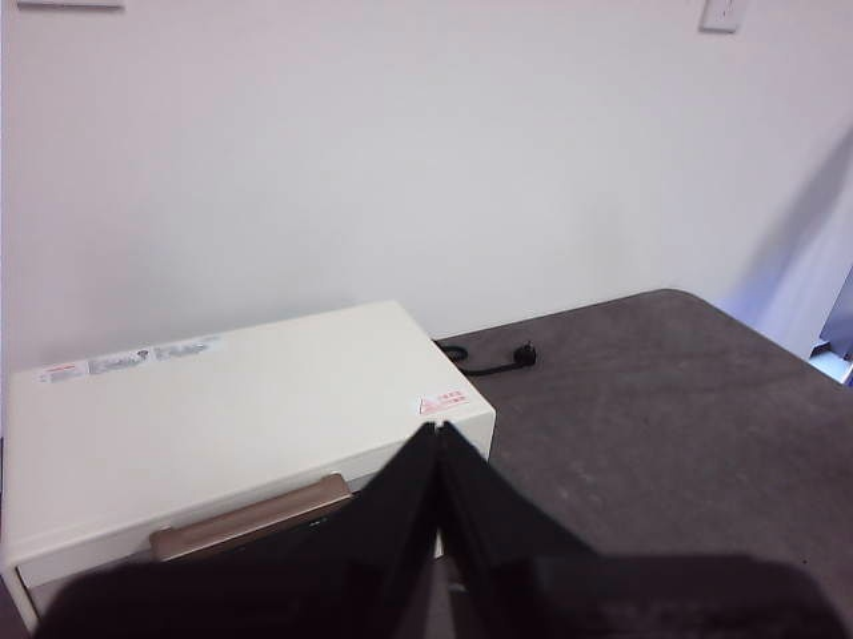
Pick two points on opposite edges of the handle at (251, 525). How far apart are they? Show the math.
Actual span ≈ 2.5 cm
Endpoints: (245, 506), (256, 538)
Apparent span = √((256 - 245)² + (538 - 506)²) = 34 px
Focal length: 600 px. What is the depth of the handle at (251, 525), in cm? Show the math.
Depth = focal length · actual span / apparent span = 600 · 2.5 / 34 = 44.1 cm
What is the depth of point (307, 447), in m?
0.466
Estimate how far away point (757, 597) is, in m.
0.052
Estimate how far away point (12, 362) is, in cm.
69.0
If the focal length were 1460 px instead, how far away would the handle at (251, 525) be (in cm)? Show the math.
Depth = focal length · actual span / apparent span = 1460 · 2.5 / 34 = 107.4 cm
